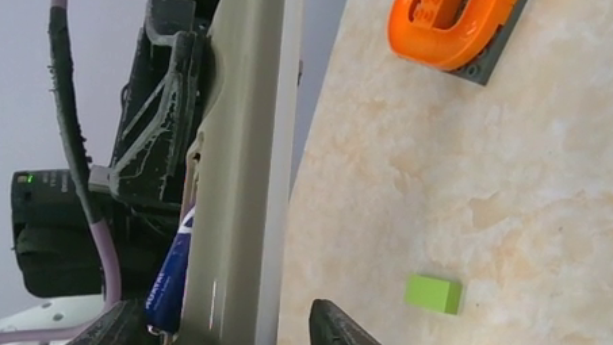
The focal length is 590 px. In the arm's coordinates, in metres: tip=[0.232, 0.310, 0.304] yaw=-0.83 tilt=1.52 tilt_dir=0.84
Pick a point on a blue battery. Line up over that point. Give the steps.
Blue battery: pixel (167, 292)
Where the gripper would land: right of the image
Gap right in the image ≈ -0.005 m
Gap up in the image ≈ 0.005 m
Image right, in the arm's axes = (cos(yaw), sin(yaw)) = (cos(-0.83), sin(-0.83)) = (0.675, -0.738)
Image up, in the arm's axes = (-sin(yaw), cos(yaw)) = (0.738, 0.675)
Move = gap right · image right + gap up · image up = -0.005 · (0.675, -0.738) + 0.005 · (0.738, 0.675) = (0.000, 0.007) m
Target = tip + move = (0.232, 0.310) + (0.000, 0.007) = (0.232, 0.317) m
Distance to move = √(0.000² + 0.007²) = 0.007 m
Lined up before moving (within 0.02 m)? 0.007 < 0.02, so yes
